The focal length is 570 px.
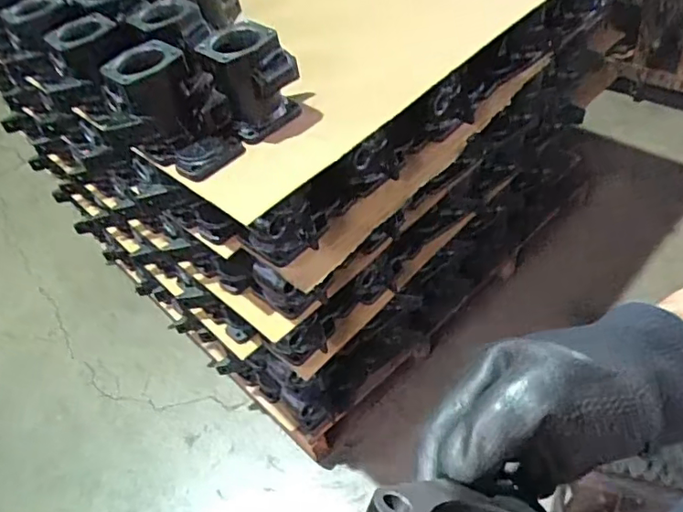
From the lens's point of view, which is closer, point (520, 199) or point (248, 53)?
point (248, 53)

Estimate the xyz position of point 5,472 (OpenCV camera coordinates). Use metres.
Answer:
(-0.805, 0.519, 1.372)

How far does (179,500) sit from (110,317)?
603mm

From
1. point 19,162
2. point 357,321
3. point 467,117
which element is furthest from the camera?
point 19,162

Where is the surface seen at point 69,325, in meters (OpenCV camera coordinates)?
(-0.791, 0.204, 1.666)

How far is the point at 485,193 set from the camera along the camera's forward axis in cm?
126.9

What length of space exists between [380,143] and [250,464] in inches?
32.45

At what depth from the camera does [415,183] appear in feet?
3.237

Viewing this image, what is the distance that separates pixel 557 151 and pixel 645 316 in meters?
1.266

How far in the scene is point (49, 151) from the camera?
1347 mm

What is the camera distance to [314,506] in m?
1.237

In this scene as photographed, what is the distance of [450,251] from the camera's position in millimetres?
1290

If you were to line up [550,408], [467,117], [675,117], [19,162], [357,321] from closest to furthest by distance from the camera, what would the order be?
[550,408], [467,117], [357,321], [675,117], [19,162]

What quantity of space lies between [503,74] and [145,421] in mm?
1171

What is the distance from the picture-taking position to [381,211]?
0.923 meters

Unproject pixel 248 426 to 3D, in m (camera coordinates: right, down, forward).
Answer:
(-0.224, 0.409, 1.373)

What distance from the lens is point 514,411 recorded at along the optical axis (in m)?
0.243

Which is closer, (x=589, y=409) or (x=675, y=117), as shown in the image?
(x=589, y=409)

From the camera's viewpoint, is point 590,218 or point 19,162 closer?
point 590,218

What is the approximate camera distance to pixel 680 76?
1.905m

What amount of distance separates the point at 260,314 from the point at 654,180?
1.245m

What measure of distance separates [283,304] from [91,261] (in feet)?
3.670

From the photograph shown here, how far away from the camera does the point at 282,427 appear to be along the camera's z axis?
132.5 centimetres
